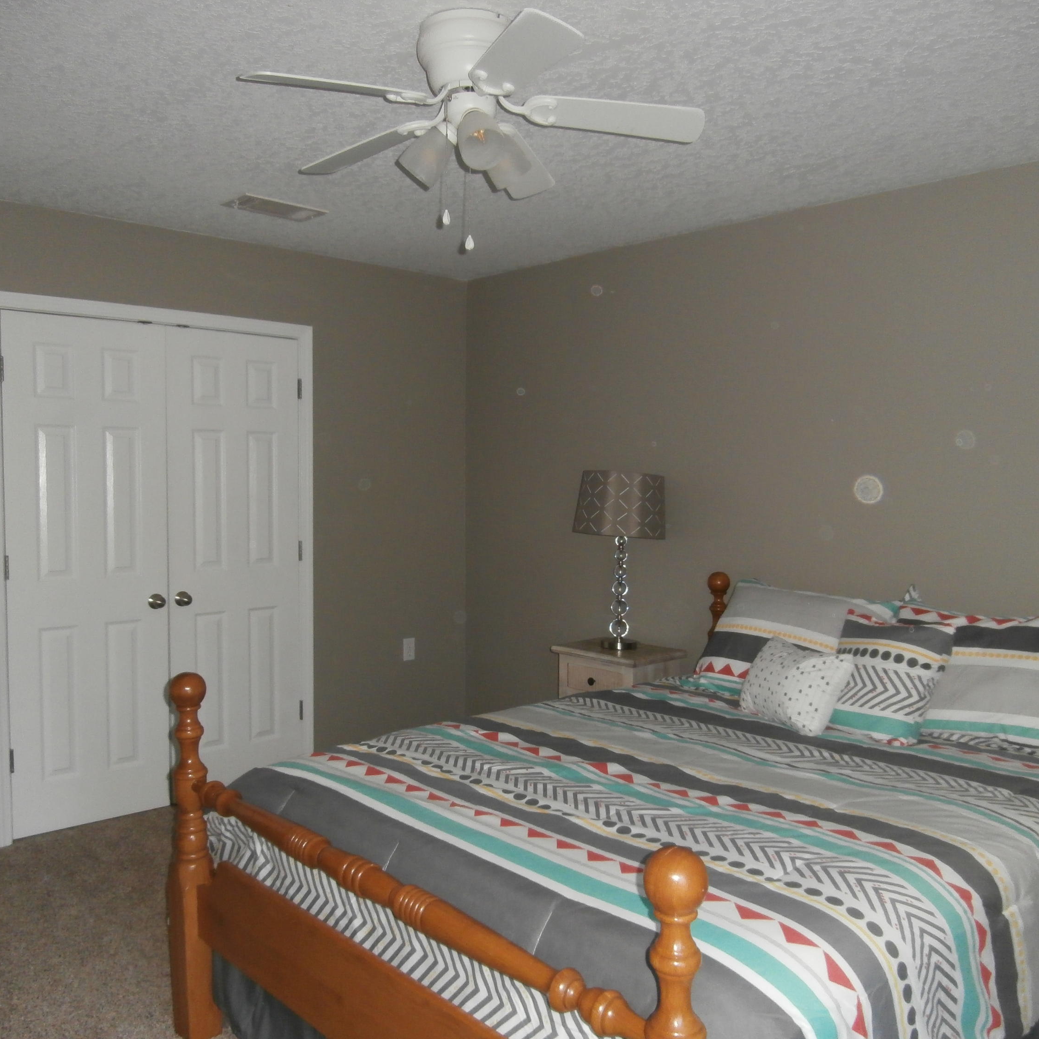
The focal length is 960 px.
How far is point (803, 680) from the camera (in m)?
2.869
